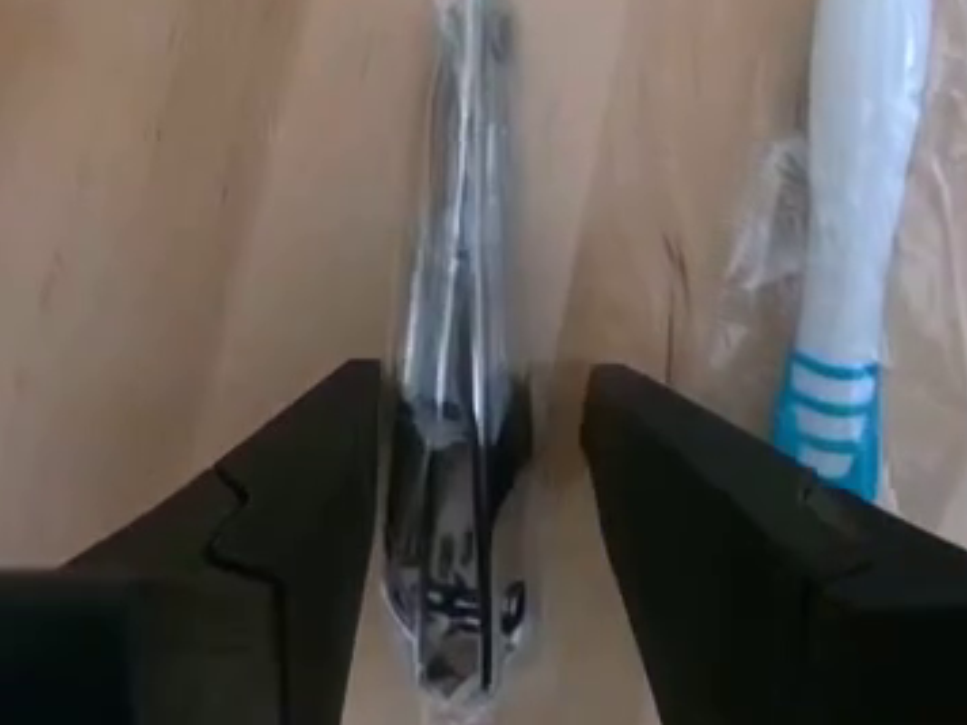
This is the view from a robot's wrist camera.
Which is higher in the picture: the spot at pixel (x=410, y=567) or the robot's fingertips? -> the robot's fingertips
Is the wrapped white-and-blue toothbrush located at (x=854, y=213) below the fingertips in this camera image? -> no
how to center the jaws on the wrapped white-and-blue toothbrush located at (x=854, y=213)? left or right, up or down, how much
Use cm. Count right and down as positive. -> [4.3, -2.1]
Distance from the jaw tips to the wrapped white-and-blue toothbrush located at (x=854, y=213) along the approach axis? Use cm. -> 0.7
